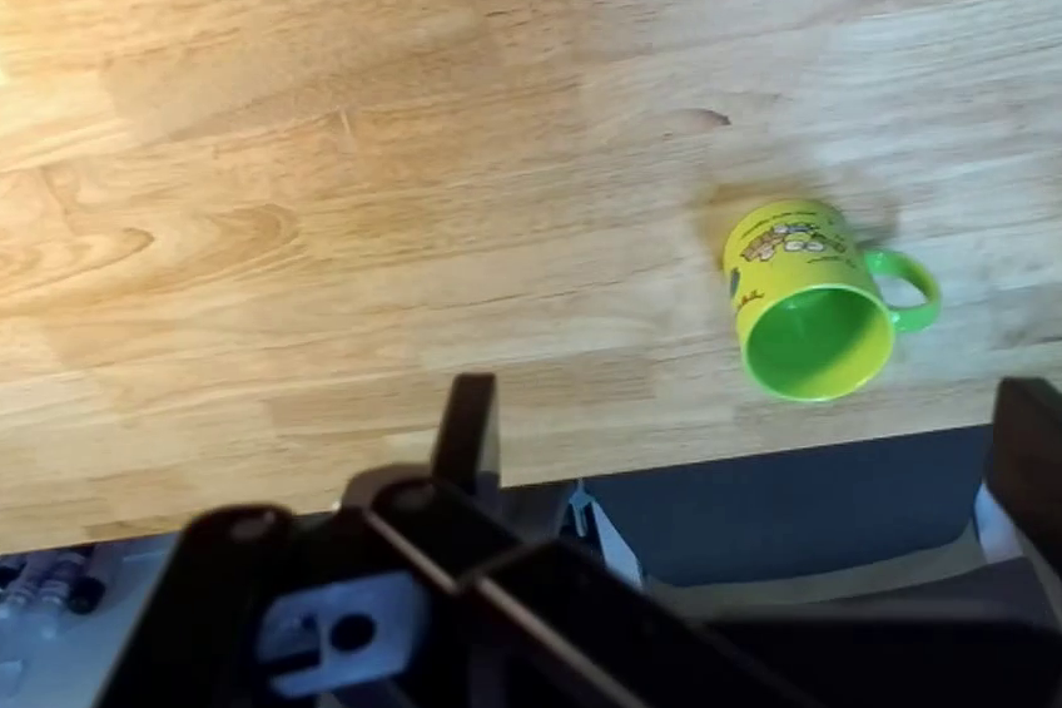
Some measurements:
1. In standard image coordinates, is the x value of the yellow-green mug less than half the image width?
no
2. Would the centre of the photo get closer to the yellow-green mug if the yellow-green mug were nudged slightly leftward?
yes
